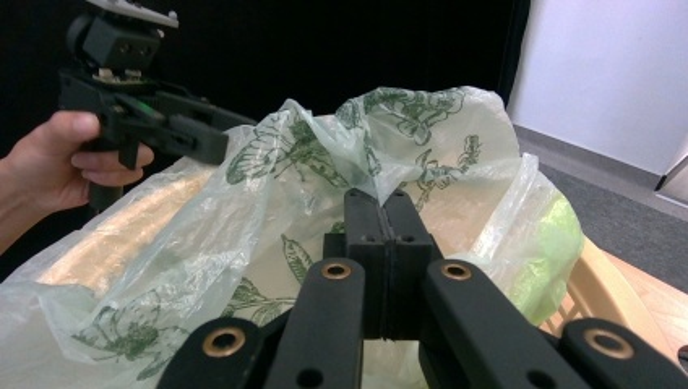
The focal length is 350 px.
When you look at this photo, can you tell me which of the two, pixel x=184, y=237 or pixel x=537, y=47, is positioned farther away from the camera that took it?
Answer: pixel x=537, y=47
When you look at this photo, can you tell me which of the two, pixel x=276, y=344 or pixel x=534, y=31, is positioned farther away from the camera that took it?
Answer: pixel x=534, y=31
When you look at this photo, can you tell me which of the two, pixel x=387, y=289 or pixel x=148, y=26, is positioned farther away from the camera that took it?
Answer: pixel x=148, y=26
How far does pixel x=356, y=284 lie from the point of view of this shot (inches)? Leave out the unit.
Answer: 2.6
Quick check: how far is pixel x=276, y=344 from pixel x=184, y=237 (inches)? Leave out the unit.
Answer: 2.9
